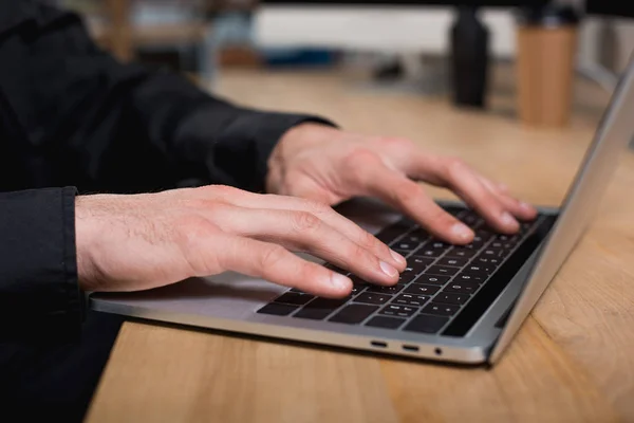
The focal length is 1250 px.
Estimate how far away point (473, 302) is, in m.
0.847
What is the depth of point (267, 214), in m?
0.898
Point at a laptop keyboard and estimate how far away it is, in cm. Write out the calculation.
Location: (421, 279)
Endpoints: (258, 311), (543, 224)
Span in pixels = √((543 − 258)² + (311 − 224)²) = 298 px
True span ≈ 20.8 cm
Distance = focal length × true span ÷ span in pixels = 1250 × 20.8 ÷ 298 = 87.2 cm
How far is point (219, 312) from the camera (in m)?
0.842
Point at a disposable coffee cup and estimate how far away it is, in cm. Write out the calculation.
Location: (546, 65)
Endpoints: (543, 126), (548, 6)
Span in pixels = √((548 − 543)² + (126 − 6)²) = 120 px
True span ≈ 14.3 cm
Distance = focal length × true span ÷ span in pixels = 1250 × 14.3 ÷ 120 = 149.0 cm
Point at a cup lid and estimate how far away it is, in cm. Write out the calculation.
Location: (547, 16)
Endpoints: (516, 16), (578, 15)
Span in pixels = √((578 − 516)² + (16 − 15)²) = 62 px
True span ≈ 7.4 cm
Distance = focal length × true span ÷ span in pixels = 1250 × 7.4 ÷ 62 = 149.2 cm
